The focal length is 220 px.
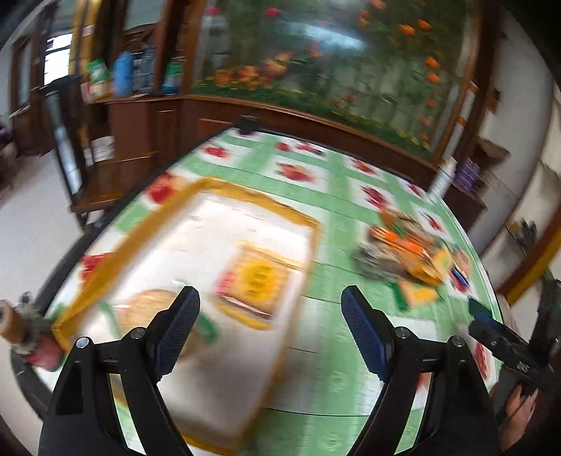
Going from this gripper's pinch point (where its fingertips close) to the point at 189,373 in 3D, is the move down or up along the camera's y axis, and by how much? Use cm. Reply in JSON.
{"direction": "down", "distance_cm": 8.9}

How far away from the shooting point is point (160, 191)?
32.1 centimetres

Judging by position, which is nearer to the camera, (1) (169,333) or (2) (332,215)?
(1) (169,333)

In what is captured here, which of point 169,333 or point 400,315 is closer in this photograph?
point 169,333

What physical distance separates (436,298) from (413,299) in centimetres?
6.1

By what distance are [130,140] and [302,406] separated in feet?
5.558

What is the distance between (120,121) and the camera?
1.126m

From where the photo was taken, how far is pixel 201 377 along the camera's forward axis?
0.486 feet

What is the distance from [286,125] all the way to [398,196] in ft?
3.016

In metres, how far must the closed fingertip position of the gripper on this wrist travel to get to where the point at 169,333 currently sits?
0.070

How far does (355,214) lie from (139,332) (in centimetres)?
40.2

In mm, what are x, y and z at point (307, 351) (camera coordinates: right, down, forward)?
(38, 122, 192)

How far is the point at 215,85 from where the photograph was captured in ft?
3.741

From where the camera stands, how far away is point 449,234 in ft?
1.474

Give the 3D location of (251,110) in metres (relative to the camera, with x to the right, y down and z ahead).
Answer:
(-0.108, -0.734, 1.179)

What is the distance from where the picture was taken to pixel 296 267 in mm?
254

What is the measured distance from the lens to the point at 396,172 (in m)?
1.255

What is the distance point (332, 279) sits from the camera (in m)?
0.268

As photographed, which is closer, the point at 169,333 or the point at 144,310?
the point at 169,333

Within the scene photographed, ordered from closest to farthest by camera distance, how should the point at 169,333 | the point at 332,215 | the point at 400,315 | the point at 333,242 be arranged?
the point at 169,333 < the point at 400,315 < the point at 333,242 < the point at 332,215

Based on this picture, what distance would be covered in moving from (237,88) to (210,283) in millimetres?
1313

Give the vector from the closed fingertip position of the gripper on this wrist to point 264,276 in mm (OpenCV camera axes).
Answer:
(-6, 15, 98)

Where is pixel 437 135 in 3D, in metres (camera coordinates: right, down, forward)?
(1.186, -0.664, 1.069)

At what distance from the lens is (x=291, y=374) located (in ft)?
0.559

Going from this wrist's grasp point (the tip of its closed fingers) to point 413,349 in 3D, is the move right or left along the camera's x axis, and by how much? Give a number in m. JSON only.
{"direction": "right", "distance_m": 0.052}

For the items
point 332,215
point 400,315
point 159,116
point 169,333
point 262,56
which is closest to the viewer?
point 169,333

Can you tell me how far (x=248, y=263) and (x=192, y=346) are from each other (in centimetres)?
10.8
